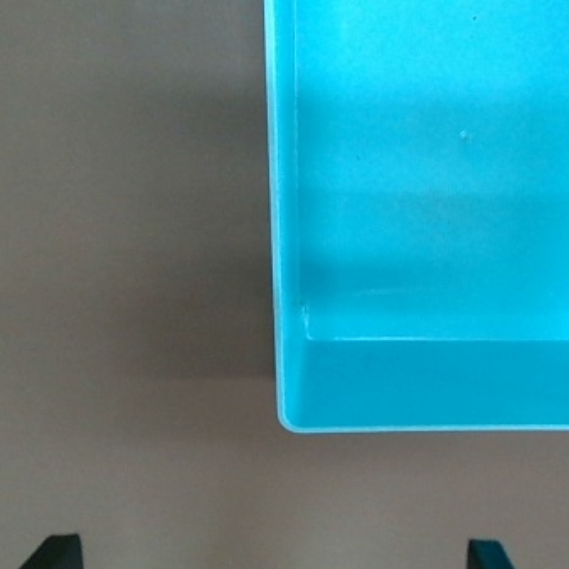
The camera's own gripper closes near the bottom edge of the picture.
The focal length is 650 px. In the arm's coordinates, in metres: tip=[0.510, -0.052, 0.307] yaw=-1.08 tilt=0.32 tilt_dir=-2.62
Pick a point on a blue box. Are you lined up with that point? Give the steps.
Blue box: pixel (455, 420)
Going straight down, the gripper lands at: (296, 225)
Error right in the image ≈ 0.097 m
Error up in the image ≈ -0.104 m
Image right, in the arm's axes = (cos(yaw), sin(yaw)) = (cos(-1.08), sin(-1.08)) = (0.471, -0.882)
Image up, in the arm's axes = (-sin(yaw), cos(yaw)) = (0.882, 0.471)
Move = error right · image right + error up · image up = 0.097 · (0.471, -0.882) + (-0.104) · (0.882, 0.471) = (-0.046, -0.135) m
Goal = tip + move = (0.510, -0.052) + (-0.046, -0.135) = (0.464, -0.187) m
Distance to move = √((-0.046)² + (-0.135)²) = 0.143 m
Lined up (within 0.02 m)? 0.143 ≥ 0.02, so no
